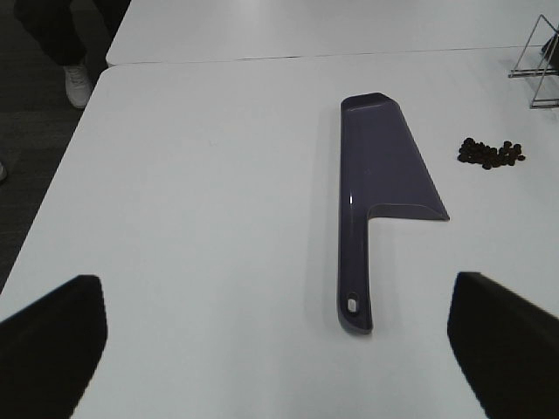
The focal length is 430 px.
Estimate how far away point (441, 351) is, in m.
0.372
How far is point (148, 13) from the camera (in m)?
0.783
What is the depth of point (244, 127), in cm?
57.3
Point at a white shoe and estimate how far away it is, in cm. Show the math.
Pixel: (77, 83)
Edges: (66, 89), (90, 84)
Size in pixels = √((90 - 66)² + (89 - 84)²) = 25 px
Actual size ≈ 9.8 cm
Distance = focal length · actual size / size in pixels = 430 · 9.8 / 25 = 168.6 cm
